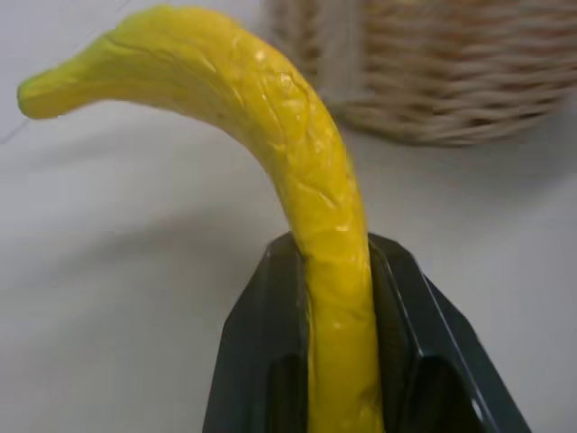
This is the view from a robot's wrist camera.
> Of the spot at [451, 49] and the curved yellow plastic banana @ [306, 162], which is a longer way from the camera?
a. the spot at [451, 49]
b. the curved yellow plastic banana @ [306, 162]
a. the spot at [451, 49]
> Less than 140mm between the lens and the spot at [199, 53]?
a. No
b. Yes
b. Yes
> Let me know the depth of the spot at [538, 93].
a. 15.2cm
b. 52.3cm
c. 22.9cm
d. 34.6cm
a. 15.2cm
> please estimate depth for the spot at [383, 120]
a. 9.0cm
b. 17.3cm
b. 17.3cm
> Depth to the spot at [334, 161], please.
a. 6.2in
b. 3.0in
b. 3.0in
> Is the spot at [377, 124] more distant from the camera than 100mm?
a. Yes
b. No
a. Yes
